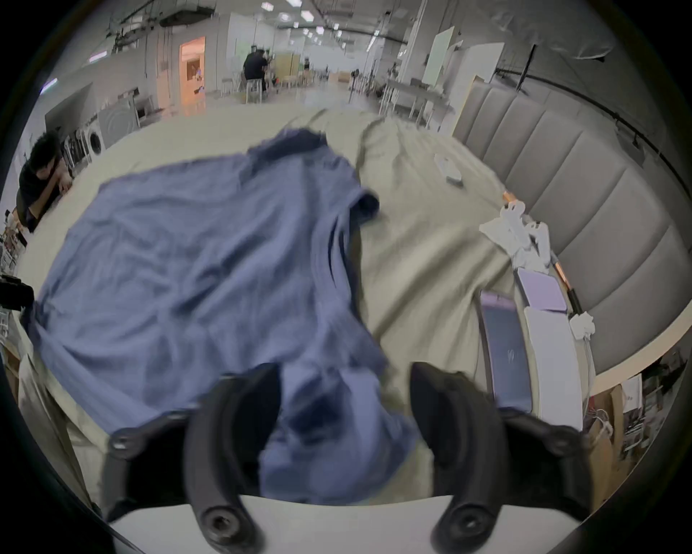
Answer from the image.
Operator: Need the farther of the point at (271, 275) and the point at (206, 334) from the camera.
Robot: the point at (271, 275)
Operator: Is the point at (242, 368) nearer the camera than the point at (451, 323) is? Answer yes or no.
Robot: yes
Operator: which is nearer, the point at (254, 215) or the point at (385, 159)
Robot: the point at (254, 215)
Operator: In this picture, how far from the camera is the point at (191, 232)?
Robot: 7.9 in
Operator: distance from the point at (242, 368) to the point at (451, 323)?
Robot: 8.2 in
